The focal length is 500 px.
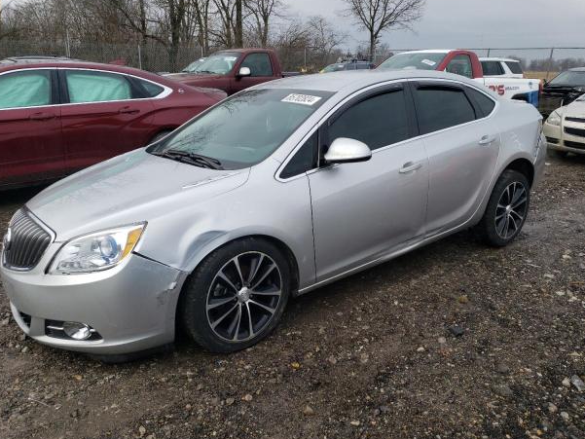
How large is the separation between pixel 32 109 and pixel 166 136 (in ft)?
7.56

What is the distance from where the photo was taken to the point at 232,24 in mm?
26323

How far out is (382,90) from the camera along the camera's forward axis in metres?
3.58

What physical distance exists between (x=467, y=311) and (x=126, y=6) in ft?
73.9

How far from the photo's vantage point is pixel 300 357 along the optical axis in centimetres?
291

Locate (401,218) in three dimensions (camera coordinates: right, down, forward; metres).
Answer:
(0.77, -0.01, 3.53)

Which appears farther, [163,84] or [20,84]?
[163,84]

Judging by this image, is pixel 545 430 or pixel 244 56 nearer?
pixel 545 430

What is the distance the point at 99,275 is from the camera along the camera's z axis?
8.02 feet

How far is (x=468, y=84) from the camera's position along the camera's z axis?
420 centimetres

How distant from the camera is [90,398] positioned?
8.43 feet

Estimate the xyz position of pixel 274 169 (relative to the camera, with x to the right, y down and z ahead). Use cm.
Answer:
(-10, -30, 298)

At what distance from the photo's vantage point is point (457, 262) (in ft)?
13.8

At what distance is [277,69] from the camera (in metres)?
10.9

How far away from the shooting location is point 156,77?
6312 millimetres

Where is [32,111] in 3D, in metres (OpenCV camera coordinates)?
(-2.78, -1.15, 5.32)

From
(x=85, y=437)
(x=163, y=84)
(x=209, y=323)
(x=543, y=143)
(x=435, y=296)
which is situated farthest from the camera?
(x=163, y=84)

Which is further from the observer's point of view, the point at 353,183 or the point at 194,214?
the point at 353,183

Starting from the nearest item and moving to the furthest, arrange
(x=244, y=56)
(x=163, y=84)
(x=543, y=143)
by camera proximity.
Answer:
1. (x=543, y=143)
2. (x=163, y=84)
3. (x=244, y=56)

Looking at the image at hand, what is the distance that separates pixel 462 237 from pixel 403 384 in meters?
2.41

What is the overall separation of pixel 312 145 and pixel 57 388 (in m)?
1.99

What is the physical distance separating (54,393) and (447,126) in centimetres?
319

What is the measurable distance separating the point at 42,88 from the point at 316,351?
4418 millimetres
